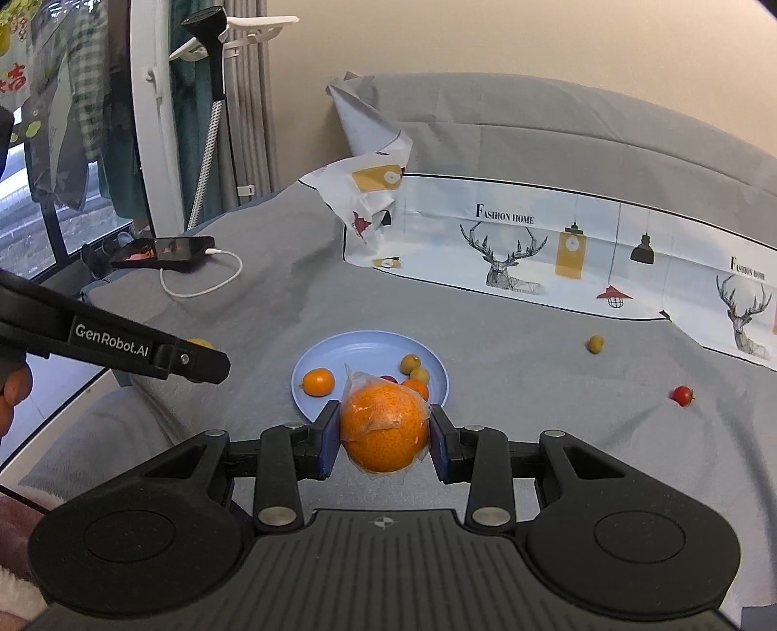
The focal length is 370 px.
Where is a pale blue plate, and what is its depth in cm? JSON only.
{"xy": [376, 353], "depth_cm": 50.8}
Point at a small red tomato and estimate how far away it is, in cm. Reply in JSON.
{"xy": [684, 395], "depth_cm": 39.9}
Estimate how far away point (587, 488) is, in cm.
6.0
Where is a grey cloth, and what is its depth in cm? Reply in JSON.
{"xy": [532, 130], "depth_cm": 62.0}
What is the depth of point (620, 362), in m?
0.485
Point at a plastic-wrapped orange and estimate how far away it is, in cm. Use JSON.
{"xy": [384, 419], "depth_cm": 11.4}
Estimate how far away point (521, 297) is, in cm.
64.7
